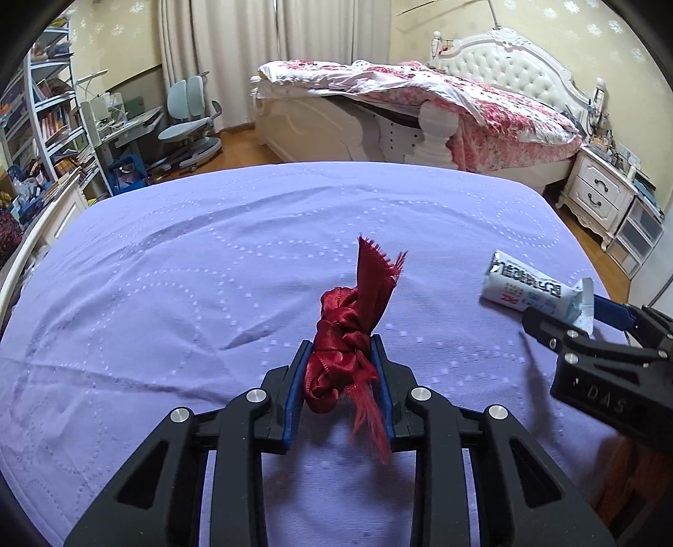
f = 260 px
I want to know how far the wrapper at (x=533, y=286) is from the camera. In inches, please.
5.1
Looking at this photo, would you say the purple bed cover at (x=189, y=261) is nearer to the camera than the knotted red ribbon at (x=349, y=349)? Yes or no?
no
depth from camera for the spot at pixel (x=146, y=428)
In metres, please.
0.099
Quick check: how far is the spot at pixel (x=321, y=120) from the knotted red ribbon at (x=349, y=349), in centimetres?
103.4
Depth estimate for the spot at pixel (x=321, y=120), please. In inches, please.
34.9
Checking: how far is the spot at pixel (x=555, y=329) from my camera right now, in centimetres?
10.2
